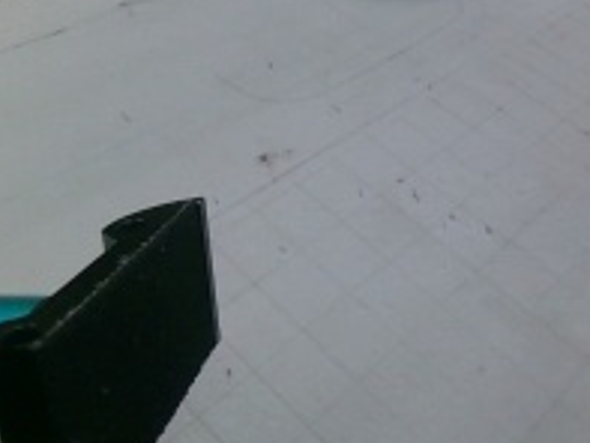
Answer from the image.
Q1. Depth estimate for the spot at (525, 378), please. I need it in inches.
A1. Maybe 8 inches.

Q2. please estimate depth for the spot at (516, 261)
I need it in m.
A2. Its depth is about 0.23 meters.

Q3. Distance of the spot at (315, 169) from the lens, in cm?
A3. Looks like 25 centimeters.

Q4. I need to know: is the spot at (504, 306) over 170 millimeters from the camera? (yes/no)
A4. yes

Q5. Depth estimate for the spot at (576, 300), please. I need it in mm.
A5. Looks like 214 millimeters.

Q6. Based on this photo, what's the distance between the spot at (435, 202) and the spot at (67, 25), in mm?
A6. Estimated: 182 millimeters.

